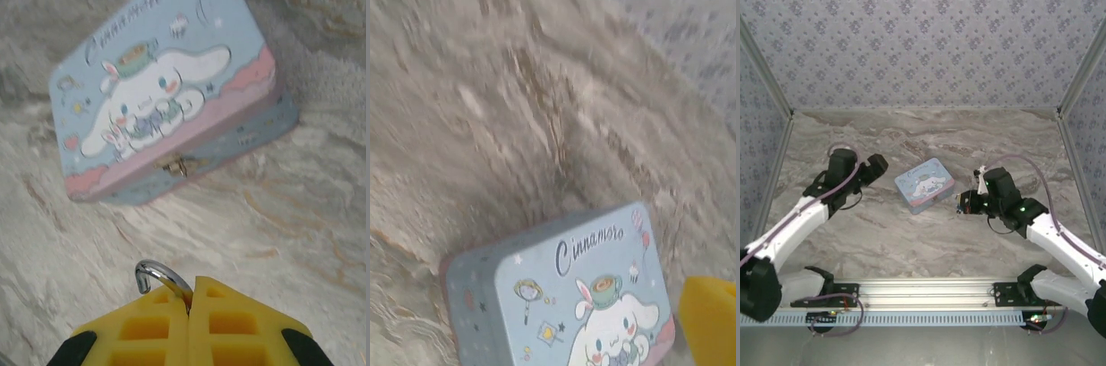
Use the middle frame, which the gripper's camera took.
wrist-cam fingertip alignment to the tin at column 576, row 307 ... 0.043m to the right, then 0.117m down.
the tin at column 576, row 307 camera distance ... 0.236m.
